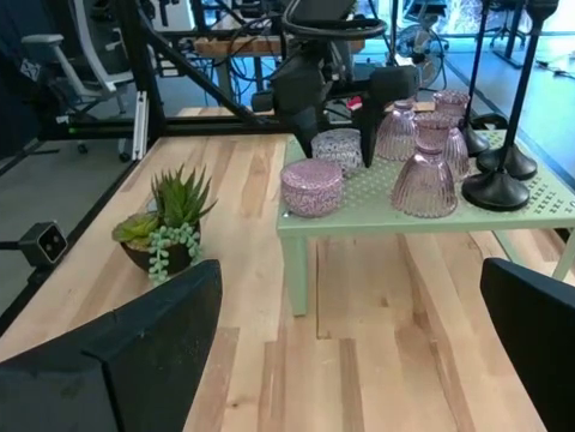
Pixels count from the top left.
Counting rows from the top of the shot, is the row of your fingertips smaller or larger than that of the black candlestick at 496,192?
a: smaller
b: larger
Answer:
b
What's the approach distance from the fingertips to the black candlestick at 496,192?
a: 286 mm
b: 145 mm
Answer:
a
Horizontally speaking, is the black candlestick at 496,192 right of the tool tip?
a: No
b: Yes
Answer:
b
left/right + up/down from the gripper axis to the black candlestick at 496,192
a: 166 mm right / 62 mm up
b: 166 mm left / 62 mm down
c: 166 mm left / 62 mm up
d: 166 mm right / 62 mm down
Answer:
d
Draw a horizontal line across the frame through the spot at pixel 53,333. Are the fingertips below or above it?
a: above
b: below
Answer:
a
